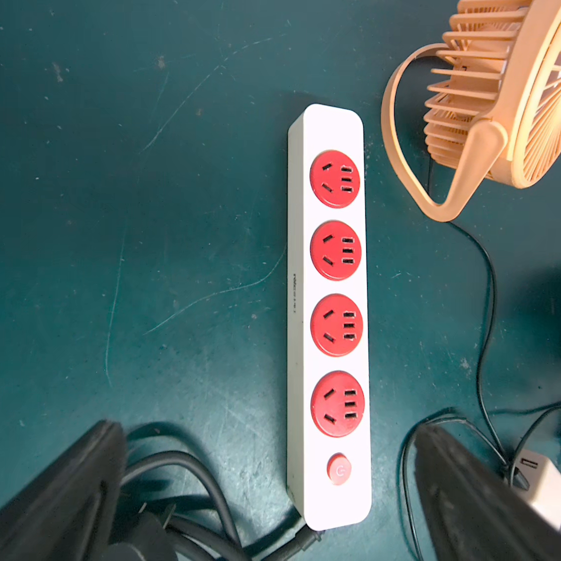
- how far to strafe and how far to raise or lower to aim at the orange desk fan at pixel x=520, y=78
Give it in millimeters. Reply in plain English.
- That's 130mm right and 86mm up.
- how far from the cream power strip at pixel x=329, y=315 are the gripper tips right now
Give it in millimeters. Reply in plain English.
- The cream power strip at pixel x=329, y=315 is 116mm away.
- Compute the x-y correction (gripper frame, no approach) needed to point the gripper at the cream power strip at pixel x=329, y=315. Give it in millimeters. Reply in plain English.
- You'd move 36mm right and 36mm down.
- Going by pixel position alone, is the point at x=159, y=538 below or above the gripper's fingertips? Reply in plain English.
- The point at x=159, y=538 appears below the gripper's fingertips in the image.
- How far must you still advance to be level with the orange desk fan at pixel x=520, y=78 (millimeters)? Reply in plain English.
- Approx. 131mm.
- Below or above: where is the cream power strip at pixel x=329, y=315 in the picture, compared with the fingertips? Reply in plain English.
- The cream power strip at pixel x=329, y=315 appears above the fingertips in the picture.
